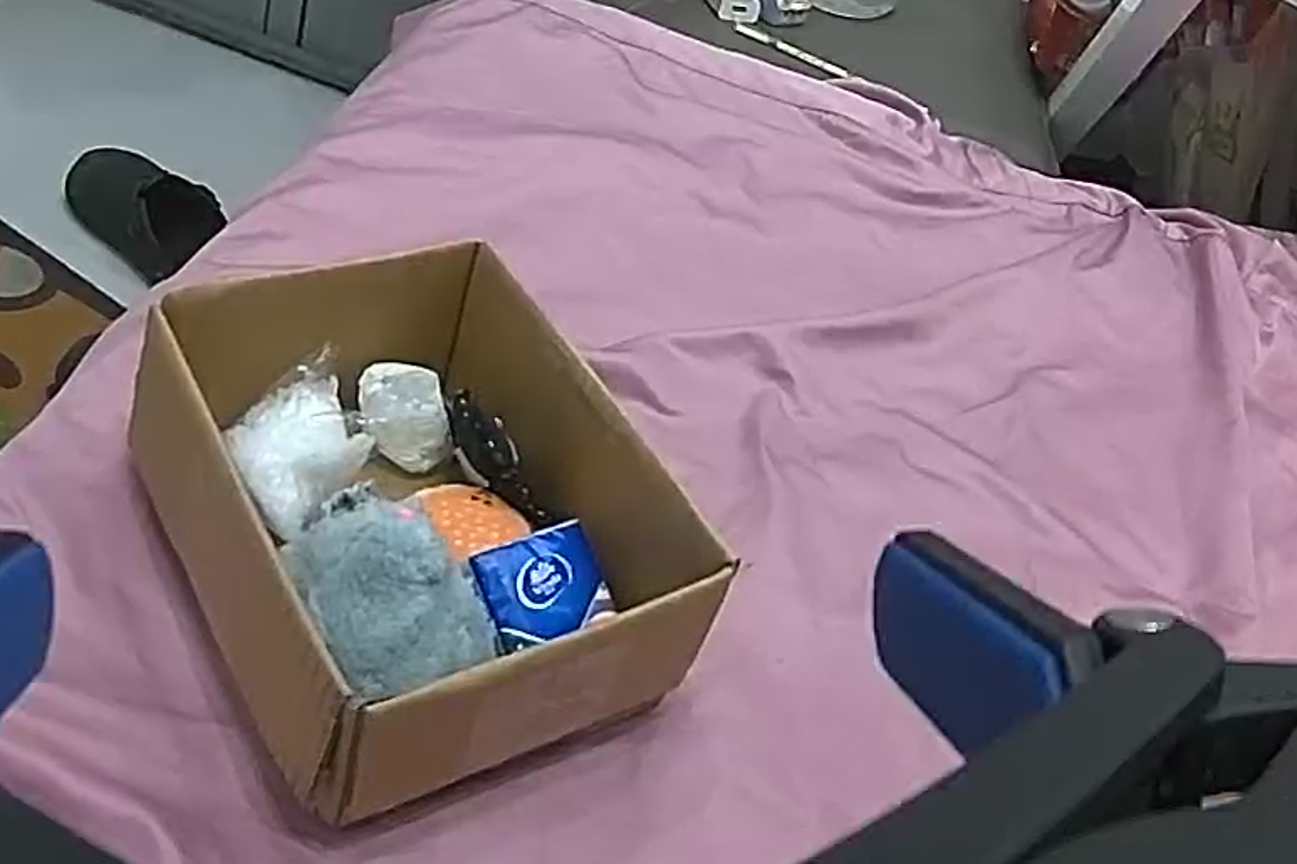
If the black slipper were pushed to the left in the image, would it end up nearer the photo's centre? no
Making a collage where they overlap and the real depth order is kept, which of the blue tissue pack or the black slipper goes in front? the blue tissue pack
Looking at this photo directly, which side of the picture is the black slipper on, left or right? left
From the viewpoint of someone looking out from the camera, is the grey plush toy on their left or right? left
From which side should air be blown at the grey plush toy to move it away from the photo's middle, left or right? right
Suppose a depth-based mist overlay is applied to the picture. Which of the black slipper or the grey plush toy would be hidden less by the mist? the grey plush toy
